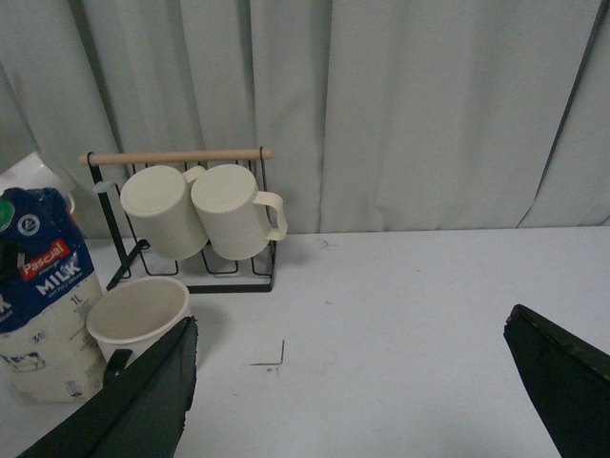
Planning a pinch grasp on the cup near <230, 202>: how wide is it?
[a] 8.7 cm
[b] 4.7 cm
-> a
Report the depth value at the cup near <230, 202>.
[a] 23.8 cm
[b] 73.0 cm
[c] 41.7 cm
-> c
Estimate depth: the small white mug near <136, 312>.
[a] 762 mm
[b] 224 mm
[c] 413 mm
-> c
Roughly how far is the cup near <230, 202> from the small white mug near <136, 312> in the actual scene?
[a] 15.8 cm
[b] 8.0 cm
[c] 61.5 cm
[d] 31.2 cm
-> a
